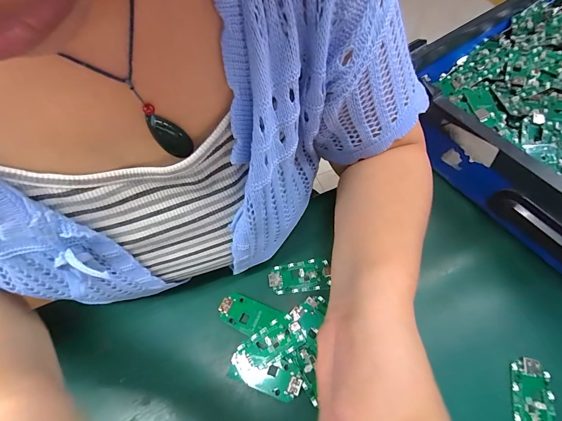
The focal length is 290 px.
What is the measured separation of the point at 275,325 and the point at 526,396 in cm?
21.7

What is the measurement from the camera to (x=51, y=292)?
0.728 feet

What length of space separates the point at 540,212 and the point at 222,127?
0.283 m

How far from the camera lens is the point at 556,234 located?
0.257 meters

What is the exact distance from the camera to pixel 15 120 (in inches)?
5.41

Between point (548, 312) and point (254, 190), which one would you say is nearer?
point (254, 190)

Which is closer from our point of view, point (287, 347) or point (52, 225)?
point (52, 225)

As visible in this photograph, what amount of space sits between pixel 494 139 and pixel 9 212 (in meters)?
0.357

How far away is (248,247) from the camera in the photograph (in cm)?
22.8

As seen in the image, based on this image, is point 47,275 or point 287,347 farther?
point 287,347

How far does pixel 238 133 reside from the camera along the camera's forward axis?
17.6 centimetres

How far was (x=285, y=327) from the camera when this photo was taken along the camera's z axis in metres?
0.271

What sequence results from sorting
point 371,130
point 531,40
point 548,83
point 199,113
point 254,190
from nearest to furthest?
point 199,113
point 254,190
point 371,130
point 548,83
point 531,40

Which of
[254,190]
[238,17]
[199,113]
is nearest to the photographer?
[238,17]

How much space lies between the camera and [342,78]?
0.182 meters

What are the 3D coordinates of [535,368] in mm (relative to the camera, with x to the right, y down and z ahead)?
(216, 135, 250)

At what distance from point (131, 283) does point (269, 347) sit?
13.0 centimetres

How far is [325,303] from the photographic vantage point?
0.284 meters

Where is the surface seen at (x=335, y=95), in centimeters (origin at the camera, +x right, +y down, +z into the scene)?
(3.5, -7.5, 19.2)

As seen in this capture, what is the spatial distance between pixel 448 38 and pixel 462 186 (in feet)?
0.661

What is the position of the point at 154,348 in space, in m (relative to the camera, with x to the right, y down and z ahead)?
(-0.130, 0.141, 0.301)

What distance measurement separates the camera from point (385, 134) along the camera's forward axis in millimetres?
233

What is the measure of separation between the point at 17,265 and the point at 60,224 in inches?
2.37
